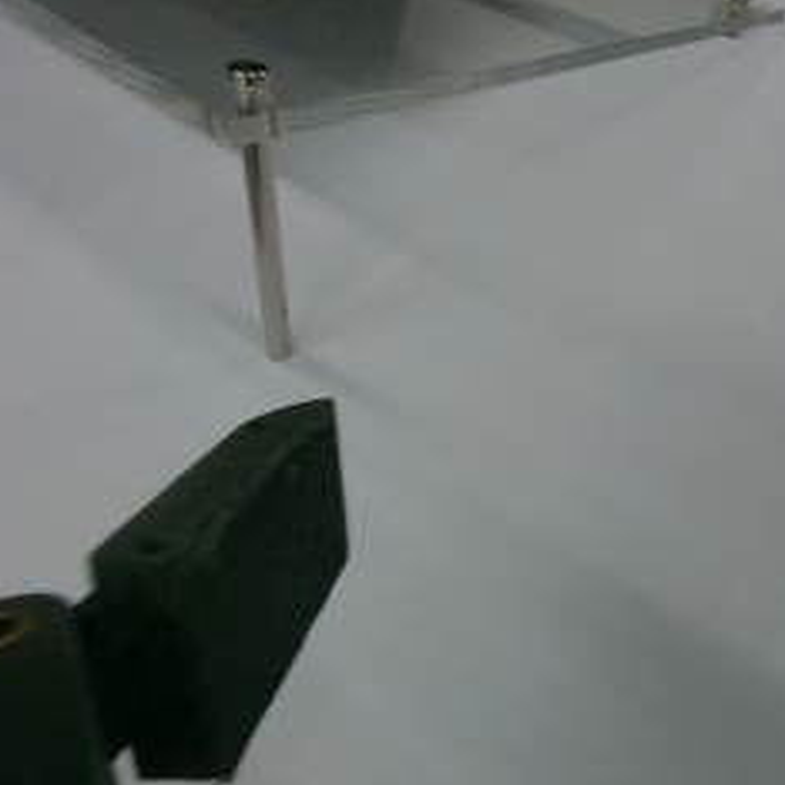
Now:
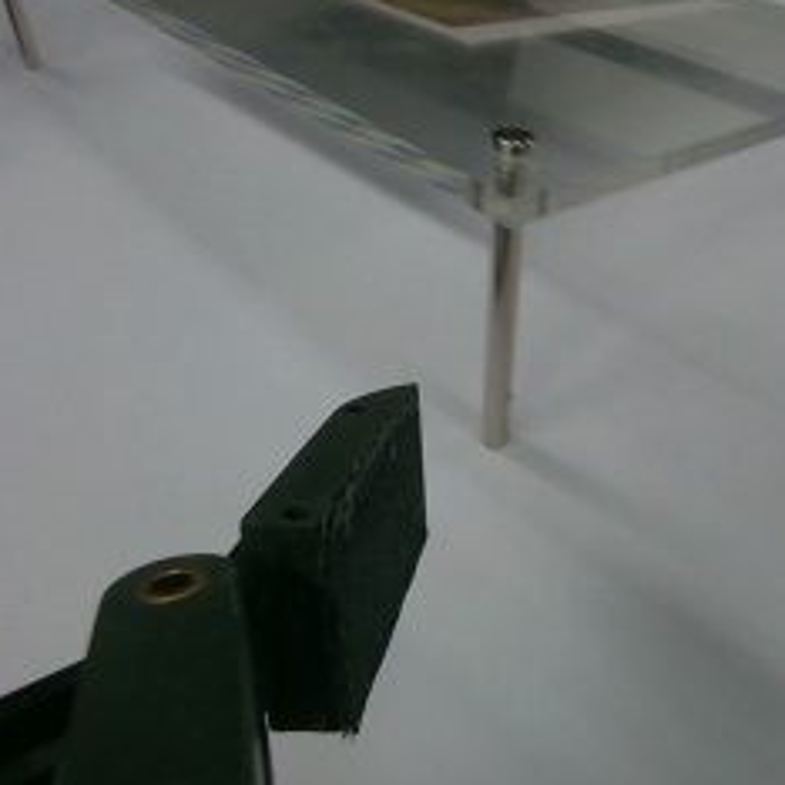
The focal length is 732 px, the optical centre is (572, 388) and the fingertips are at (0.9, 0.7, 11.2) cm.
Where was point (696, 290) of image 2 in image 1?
[474, 216]
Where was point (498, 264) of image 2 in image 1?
[252, 183]
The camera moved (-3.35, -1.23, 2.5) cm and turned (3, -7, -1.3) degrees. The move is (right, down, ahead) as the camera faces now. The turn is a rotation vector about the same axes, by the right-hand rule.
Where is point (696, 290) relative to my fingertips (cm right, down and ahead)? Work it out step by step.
Match in image 1: (474, 216)
Lens distortion: small
Without the rotation = (474, 216) rotated by (-3, 7, 1.3) degrees = (568, 256)
Shift in x = 568 - 696 = -128 px
Pixels from centre = 568 - 572 = -4 px
Depth = (focal length · move right - pixels from centre · move ahead) / shift = (732 · (-3.35) - (-4) · 2.5) / (-128) = (-2452.2 - (-10)) / (-128) = -2442.2 / (-128) = 19.1 cm
Right of the camera = (x - centre x) · depth / focal length = (696 - 572) · 19.1 / 732 = 3.2 cm
Down from the camera = (y - centre y) · depth / focal length = (290 - 388) · 19.1 / 732 = -2.6 cm
From the fingertips = (right, down, depth) - fingertips = (3.2, -2.6, 19.1) - (0.9, 0.7, 11.2) = (2.3, -3.3, 7.9) cm
Between the fingers? no
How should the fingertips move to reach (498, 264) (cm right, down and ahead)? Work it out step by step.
Match in image 1: (252, 183)
Lens distortion: small
Without the rotation = (252, 183) rotated by (-3, 7, 1.3) degrees = (361, 226)
Shift in x = 361 - 498 = -137 px
Pixels from centre = 361 - 572 = -211 px
Depth = (focal length · move right - pixels from centre · move ahead) / shift = (732 · (-3.35) - (-211) · 2.5) / (-137) = (-2452.2 - (-527.5)) / (-137) = -1924.7 / (-137) = 14.0 cm
Right of the camera = (x - centre x) · depth / focal length = (498 - 572) · 14.0 / 732 = -1.4 cm
Down from the camera = (y - centre y) · depth / focal length = (264 - 388) · 14.0 / 732 = -2.4 cm
From the fingertips = (right, down, depth) - fingertips = (-1.4, -2.4, 14.0) - (0.9, 0.7, 11.2) = (-2.3, -3.1, 2.8) cm
Between the fingers? no
